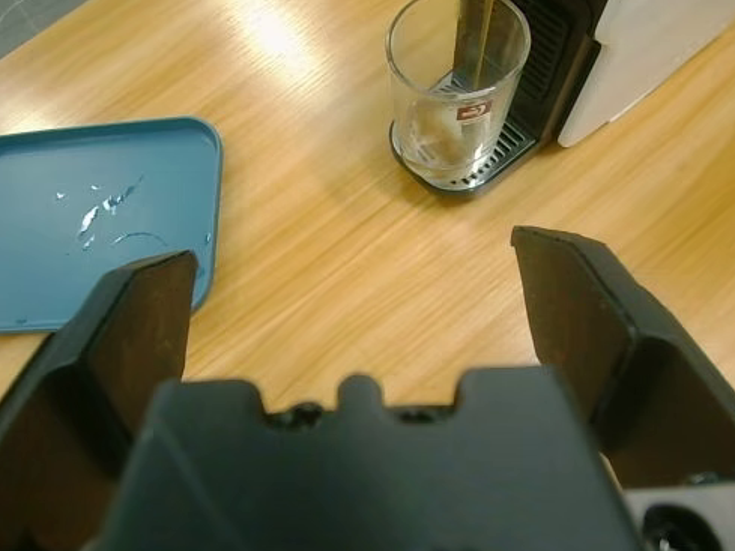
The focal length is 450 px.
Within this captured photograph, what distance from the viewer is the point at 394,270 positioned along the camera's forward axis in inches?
12.10

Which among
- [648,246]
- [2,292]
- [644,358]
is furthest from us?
[2,292]

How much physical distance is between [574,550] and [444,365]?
246 millimetres

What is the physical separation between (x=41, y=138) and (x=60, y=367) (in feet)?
1.289

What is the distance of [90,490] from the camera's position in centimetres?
7.6

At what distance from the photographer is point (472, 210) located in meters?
0.317

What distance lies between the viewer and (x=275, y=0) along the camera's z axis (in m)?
0.402

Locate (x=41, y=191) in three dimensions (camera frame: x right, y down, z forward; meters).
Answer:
(-0.264, -0.068, 0.355)

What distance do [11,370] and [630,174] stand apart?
17.97 inches

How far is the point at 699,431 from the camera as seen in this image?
6.8 centimetres

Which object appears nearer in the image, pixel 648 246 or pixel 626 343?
pixel 626 343

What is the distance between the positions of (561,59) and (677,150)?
0.139 metres

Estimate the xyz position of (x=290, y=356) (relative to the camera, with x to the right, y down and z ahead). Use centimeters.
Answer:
(-5.1, 5.4, 29.4)

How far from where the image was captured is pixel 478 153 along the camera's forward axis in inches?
10.97

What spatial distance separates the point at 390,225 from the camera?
0.319 meters

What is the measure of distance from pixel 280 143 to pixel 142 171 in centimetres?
11.2

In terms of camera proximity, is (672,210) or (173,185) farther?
(173,185)

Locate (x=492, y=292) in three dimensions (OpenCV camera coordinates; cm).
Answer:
(8.2, 1.1, 29.6)

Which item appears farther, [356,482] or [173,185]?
[173,185]

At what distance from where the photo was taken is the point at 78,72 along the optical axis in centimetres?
39.6

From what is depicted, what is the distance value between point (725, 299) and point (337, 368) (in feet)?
0.807

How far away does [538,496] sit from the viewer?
0.148ft

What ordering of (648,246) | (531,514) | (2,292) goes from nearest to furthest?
1. (531,514)
2. (648,246)
3. (2,292)
